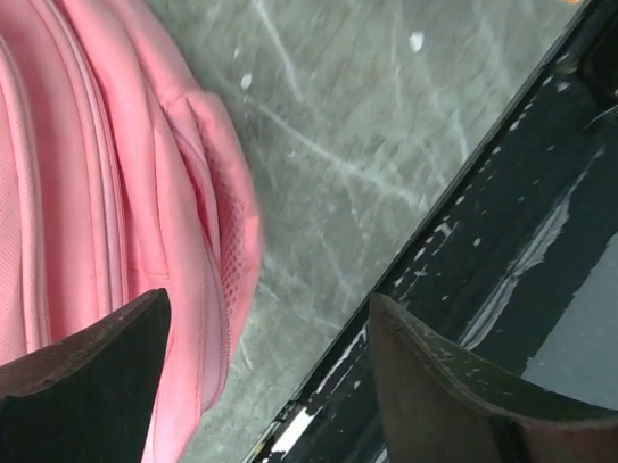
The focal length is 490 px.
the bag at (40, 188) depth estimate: 0.162 m
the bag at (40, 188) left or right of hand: Left
